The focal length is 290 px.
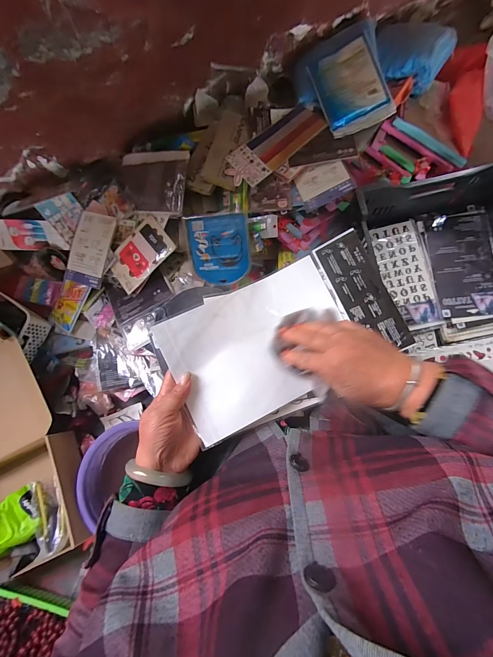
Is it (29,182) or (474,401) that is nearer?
(474,401)

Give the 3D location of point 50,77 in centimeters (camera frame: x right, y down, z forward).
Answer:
(-40.5, -51.5, 64.6)

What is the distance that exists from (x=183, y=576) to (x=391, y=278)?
78.4 centimetres

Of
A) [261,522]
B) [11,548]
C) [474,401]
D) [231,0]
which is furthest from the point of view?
[11,548]

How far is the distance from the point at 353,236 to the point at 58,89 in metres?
0.742

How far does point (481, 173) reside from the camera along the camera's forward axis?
27.56 inches

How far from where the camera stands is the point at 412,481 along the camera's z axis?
0.650ft

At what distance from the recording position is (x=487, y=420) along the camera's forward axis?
246 millimetres

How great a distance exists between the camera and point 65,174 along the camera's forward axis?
837mm

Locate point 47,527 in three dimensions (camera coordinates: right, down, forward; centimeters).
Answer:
(-49.0, 49.3, 70.3)

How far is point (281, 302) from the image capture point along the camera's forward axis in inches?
14.91

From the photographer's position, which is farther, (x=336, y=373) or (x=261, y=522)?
(x=336, y=373)

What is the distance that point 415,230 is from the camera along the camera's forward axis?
797mm

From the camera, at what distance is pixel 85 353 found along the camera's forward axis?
0.823 meters

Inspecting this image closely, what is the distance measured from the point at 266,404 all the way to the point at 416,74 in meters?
0.940

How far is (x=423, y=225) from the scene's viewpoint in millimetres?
803

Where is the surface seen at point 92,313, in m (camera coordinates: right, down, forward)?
(-0.417, -0.037, 0.805)

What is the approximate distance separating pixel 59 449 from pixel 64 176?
729 millimetres

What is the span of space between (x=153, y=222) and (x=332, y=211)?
46.0 cm

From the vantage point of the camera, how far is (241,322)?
0.374 m

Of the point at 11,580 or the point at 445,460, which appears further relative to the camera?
the point at 11,580

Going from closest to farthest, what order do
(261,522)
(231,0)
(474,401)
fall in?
(261,522) → (474,401) → (231,0)

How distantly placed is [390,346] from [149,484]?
298 mm
